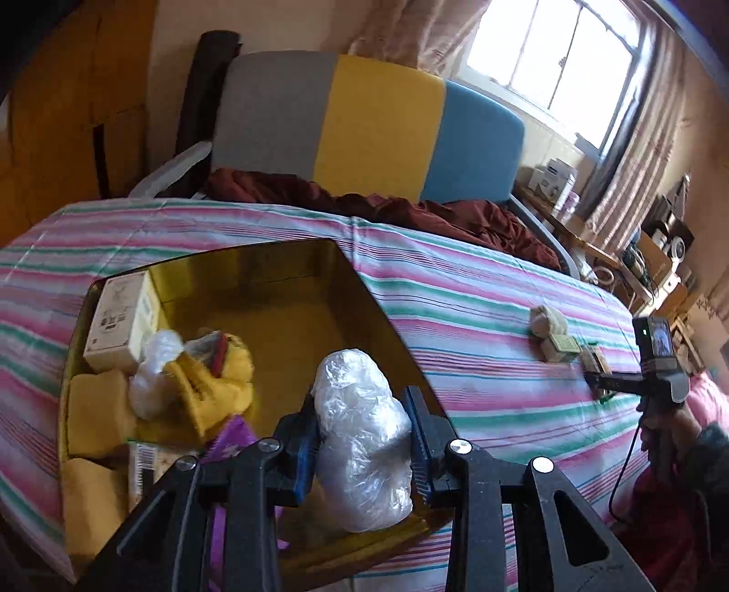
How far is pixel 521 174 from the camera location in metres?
1.154

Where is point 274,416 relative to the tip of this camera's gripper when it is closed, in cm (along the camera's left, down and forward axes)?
(6.9, 4.3, 7.3)

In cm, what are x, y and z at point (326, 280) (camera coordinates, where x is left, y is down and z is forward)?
(4.0, -4.2, 30.9)

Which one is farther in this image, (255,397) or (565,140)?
(565,140)

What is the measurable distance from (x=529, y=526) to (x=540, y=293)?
505 mm

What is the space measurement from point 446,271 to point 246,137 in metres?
0.806

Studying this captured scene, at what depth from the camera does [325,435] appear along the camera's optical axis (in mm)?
93

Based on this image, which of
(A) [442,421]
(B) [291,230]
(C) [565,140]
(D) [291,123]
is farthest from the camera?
(C) [565,140]

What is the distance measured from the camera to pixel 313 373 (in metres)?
0.238

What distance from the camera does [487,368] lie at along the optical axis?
289mm

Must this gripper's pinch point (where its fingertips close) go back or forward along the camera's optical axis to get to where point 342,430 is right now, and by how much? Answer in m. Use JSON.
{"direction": "back", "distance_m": 0.040}

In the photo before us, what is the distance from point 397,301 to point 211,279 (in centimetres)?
21.2

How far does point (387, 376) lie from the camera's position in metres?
0.239

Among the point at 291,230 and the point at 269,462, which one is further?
the point at 291,230

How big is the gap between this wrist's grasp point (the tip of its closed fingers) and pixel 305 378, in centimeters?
11.5

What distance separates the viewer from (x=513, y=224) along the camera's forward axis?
707 millimetres

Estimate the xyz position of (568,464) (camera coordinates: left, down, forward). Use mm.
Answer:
(-231, 163, 217)

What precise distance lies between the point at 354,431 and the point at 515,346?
1.030ft

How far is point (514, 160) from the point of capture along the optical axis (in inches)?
33.40

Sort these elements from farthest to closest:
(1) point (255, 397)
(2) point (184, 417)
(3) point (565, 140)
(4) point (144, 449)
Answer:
(3) point (565, 140), (1) point (255, 397), (2) point (184, 417), (4) point (144, 449)

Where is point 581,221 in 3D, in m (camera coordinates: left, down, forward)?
(-1.325, -0.588, 1.231)

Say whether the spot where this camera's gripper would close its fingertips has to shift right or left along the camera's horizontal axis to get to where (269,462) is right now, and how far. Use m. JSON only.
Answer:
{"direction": "left", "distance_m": 0.026}

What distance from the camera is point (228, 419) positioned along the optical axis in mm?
168

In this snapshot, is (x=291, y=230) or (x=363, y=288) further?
(x=291, y=230)

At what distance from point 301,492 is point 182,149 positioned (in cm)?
117.1

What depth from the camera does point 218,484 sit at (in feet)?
0.198

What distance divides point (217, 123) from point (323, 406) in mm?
1021
